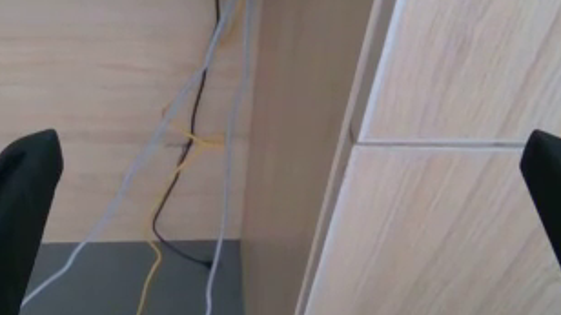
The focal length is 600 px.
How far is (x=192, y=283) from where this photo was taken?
124.4 cm

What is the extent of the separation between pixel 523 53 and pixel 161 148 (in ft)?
2.758

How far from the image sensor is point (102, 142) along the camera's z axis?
1077 mm

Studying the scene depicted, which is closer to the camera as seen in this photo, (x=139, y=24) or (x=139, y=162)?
(x=139, y=24)

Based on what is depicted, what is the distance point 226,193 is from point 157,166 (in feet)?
0.505

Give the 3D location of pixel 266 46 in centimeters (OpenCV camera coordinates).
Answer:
(-1.7, -13.9, 76.1)

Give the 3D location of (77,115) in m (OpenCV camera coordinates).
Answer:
(-0.350, -0.071, 1.025)

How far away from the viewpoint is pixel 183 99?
1.013 meters

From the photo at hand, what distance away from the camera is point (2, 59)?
92.9 cm

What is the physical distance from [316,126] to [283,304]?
254 millimetres

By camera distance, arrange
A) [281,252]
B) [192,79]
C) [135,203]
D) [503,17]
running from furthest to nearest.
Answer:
1. [135,203]
2. [192,79]
3. [281,252]
4. [503,17]

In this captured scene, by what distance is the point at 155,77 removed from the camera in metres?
0.979

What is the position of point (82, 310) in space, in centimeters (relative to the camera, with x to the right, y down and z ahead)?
(-39.9, 31.1, 119.1)

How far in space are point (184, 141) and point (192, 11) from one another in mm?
271

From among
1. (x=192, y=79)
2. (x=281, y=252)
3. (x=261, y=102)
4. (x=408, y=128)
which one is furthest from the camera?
(x=192, y=79)

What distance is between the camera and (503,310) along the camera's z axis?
575 millimetres

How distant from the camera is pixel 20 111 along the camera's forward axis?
100.8cm

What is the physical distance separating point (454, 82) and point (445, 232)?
15.7 centimetres

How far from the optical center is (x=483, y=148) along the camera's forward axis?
0.389 metres

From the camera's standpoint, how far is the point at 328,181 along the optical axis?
0.410 m

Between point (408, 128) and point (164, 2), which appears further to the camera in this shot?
point (164, 2)

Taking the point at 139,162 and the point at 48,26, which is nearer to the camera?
the point at 48,26

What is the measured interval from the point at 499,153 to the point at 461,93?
6.9 cm
